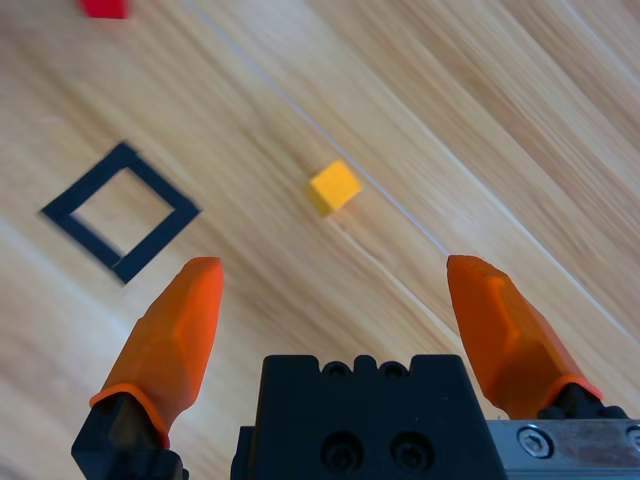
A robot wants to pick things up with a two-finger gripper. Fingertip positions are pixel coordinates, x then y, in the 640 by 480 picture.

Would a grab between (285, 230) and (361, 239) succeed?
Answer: No

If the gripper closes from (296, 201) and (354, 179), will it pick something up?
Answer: Yes

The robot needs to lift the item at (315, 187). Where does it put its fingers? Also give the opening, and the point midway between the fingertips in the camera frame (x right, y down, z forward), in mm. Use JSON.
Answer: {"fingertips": [[304, 222], [352, 167]], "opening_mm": 83, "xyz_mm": [10, -58, 418]}

